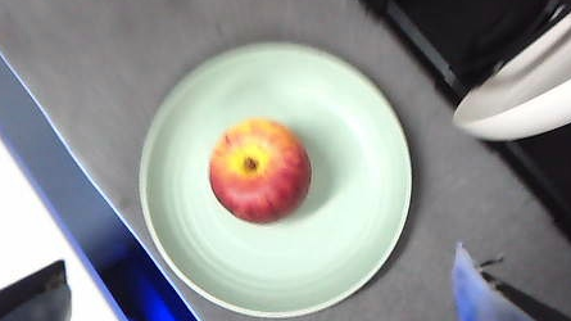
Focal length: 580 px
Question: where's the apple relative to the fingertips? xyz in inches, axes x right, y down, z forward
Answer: (-0.1, -1.0, 9.9)

